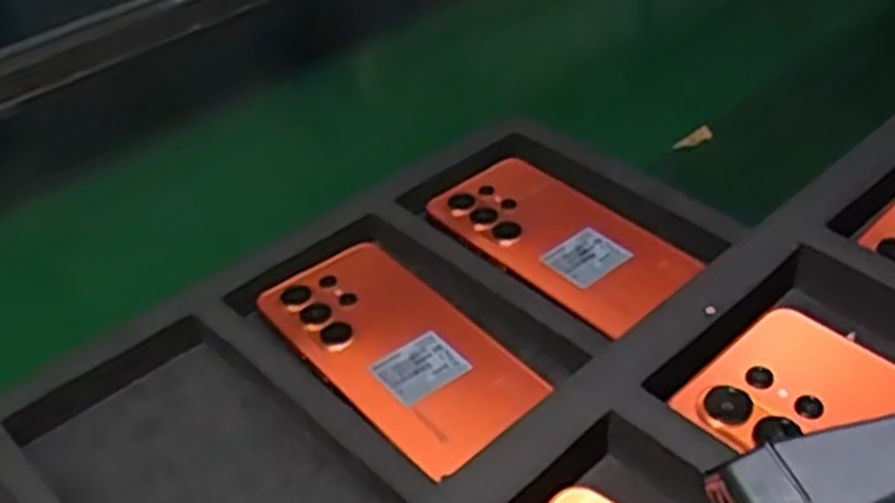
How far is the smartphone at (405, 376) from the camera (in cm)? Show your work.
Edges: (309, 267), (492, 442)
Real size parallel to the image plane ≈ 12.7 cm
Size in the image = √((492 − 309)² + (442 − 267)²) = 253 px
Focal length ≈ 940 px
Distance = focal length × real size / size in the image = 940 × 12.7 / 253 = 47.2 cm
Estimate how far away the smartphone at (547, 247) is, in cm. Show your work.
Edges: (466, 180), (660, 304)
Real size parallel to the image plane ≈ 13.2 cm
Size in the image = √((660 − 466)² + (304 − 180)²) = 230 px
Distance = focal length × real size / size in the image = 940 × 13.2 / 230 = 53.9 cm
